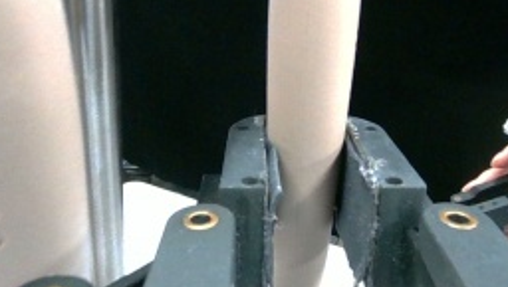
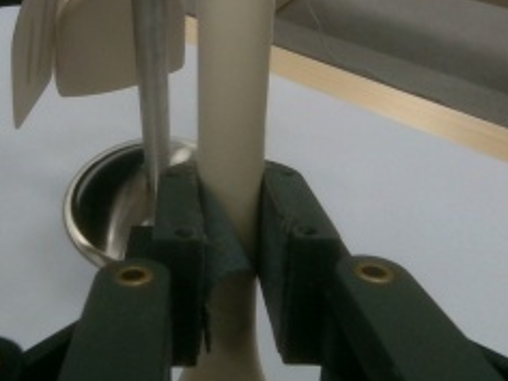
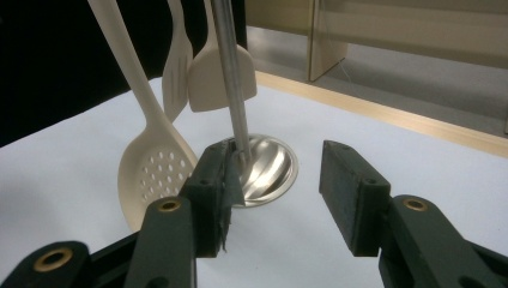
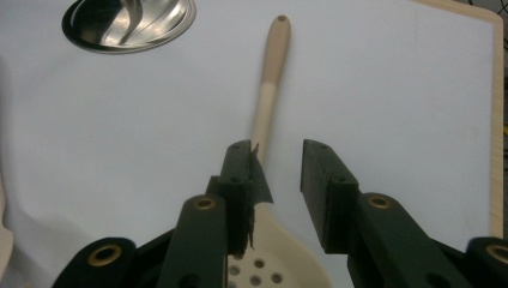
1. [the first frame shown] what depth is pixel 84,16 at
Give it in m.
0.103
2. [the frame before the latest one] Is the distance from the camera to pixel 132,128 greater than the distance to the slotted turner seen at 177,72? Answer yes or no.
yes
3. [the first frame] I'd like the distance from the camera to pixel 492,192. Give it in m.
0.312
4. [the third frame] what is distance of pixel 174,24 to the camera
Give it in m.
0.259
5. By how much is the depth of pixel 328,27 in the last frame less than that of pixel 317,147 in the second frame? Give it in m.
0.125
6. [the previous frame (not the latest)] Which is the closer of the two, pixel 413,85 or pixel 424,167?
pixel 424,167
